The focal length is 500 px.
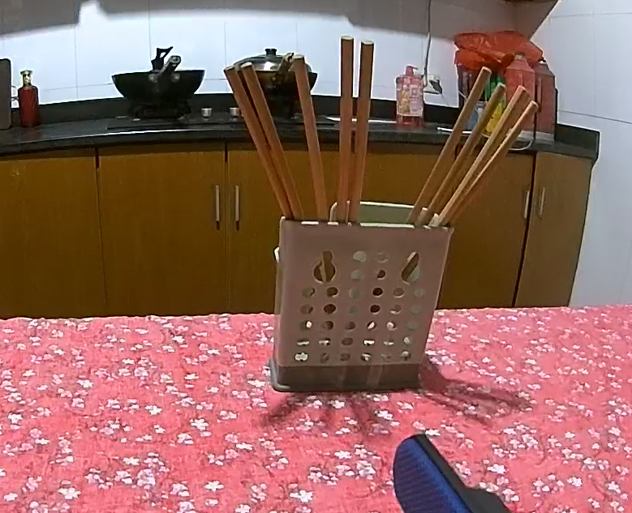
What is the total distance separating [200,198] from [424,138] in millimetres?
748

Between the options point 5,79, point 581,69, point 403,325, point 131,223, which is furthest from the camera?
point 581,69

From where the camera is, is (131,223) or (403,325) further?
(131,223)

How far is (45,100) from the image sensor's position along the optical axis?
164.7cm

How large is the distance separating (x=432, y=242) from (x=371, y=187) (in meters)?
1.231

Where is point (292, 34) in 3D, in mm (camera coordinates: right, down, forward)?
(-54, -899, 1888)

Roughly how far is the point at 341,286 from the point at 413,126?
1653 millimetres

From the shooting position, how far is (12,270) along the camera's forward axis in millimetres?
1288

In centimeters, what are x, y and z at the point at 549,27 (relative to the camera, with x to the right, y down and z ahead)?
(114.2, -105.1, 196.5)

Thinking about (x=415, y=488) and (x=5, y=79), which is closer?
(x=415, y=488)

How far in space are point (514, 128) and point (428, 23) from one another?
2.012 m

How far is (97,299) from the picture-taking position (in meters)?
1.407

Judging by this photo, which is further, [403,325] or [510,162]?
[510,162]

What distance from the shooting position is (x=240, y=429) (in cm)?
33.6

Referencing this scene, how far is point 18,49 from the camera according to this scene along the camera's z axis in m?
1.556

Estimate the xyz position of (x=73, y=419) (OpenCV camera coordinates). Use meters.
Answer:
(-0.173, 0.119, 0.317)

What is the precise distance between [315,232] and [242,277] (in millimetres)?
1211

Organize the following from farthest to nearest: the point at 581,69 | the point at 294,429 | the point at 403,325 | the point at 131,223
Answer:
the point at 581,69 → the point at 131,223 → the point at 403,325 → the point at 294,429

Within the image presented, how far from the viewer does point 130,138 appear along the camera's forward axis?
4.271 feet

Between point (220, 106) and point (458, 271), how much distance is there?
1084mm

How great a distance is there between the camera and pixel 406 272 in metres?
0.379

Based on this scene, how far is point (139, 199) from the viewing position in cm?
135.9

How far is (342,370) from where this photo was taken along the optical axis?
1.292ft
